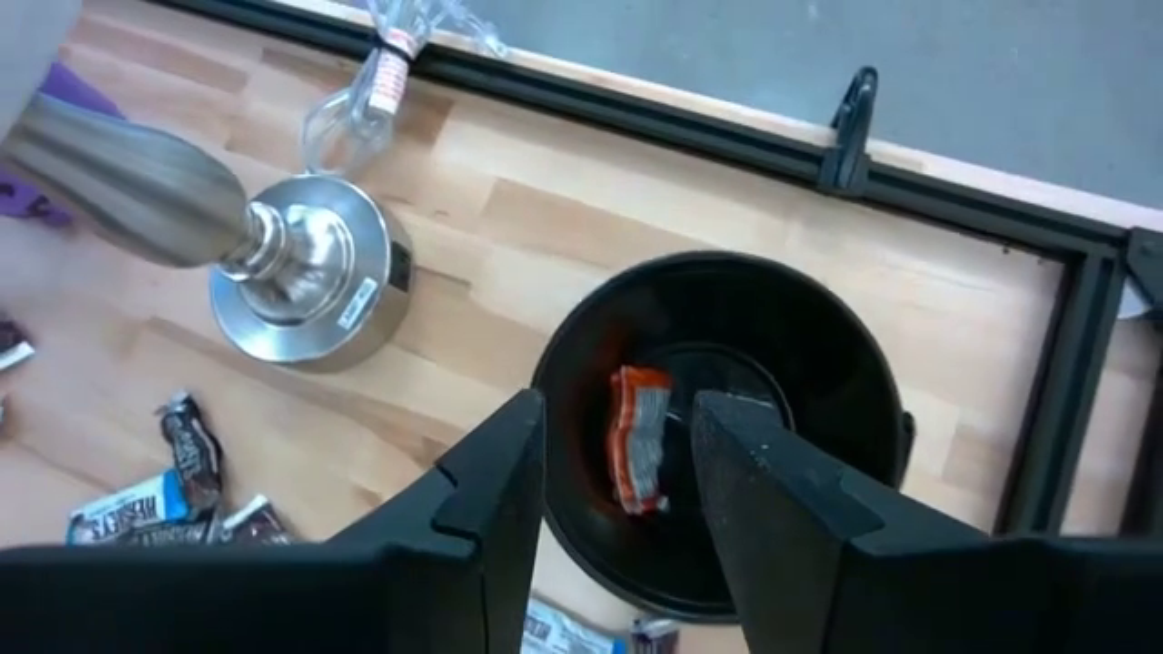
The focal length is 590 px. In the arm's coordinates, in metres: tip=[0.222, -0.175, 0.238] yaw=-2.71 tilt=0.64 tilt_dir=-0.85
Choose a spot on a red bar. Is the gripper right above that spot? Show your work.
Red bar: at (636, 445)
Going straight down, the gripper lands at: (688, 457)
Gap right in the image ≈ -0.027 m
Gap up in the image ≈ 0.006 m
Image right, in the arm's axes = (cos(yaw), sin(yaw)) = (cos(-2.71), sin(-2.71)) = (-0.908, -0.418)
Image up, in the arm's axes = (-sin(yaw), cos(yaw)) = (0.418, -0.908)
Move = gap right × image right + gap up × image up = -0.027 × (-0.908, -0.418) + 0.006 × (0.418, -0.908) = (0.027, 0.006) m
New position = tip + move = (0.222, -0.175) + (0.027, 0.006) = (0.249, -0.169) m
Length of the move = √(0.027² + 0.006²) = 0.028 m
Lined up (within 0.02 m)? 0.028 ≥ 0.02, so no
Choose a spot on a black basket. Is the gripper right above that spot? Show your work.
Black basket: at (800, 346)
Going straight down, the gripper lands at: (688, 457)
Gap right in the image ≈ 0.060 m
Gap up in the image ≈ 0.053 m
Image right, in the arm's axes = (cos(yaw), sin(yaw)) = (cos(-2.71), sin(-2.71)) = (-0.908, -0.418)
Image up, in the arm's axes = (-sin(yaw), cos(yaw)) = (0.418, -0.908)
Move = gap right × image right + gap up × image up = 0.060 × (-0.908, -0.418) + 0.053 × (0.418, -0.908) = (-0.032, -0.073) m
New position = tip + move = (0.222, -0.175) + (-0.032, -0.073) = (0.190, -0.248) m
Length of the move = √((-0.032)² + (-0.073)²) = 0.080 m
Lined up (within 0.02 m)? 0.080 ≥ 0.02, so no
